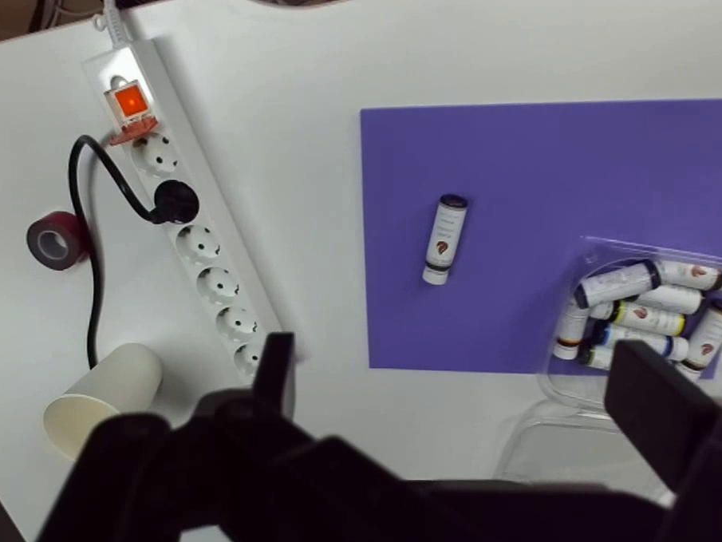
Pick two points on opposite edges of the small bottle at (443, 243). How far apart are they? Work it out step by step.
True span ≈ 8.3 cm
Edge pixels: (433, 284), (455, 195)
Apparent span = √((455 - 433)² + (284 - 195)²) = 92 px
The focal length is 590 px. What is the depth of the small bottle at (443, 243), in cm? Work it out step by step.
Depth = focal length · true span / apparent span = 590 · 8.3 / 92 = 53.2 cm
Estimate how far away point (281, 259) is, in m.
0.56
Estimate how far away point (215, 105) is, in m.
0.50
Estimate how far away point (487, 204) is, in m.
0.51
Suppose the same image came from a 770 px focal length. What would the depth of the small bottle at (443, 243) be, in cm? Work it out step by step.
Depth = focal length · true span / apparent span = 770 · 8.3 / 92 = 69.5 cm
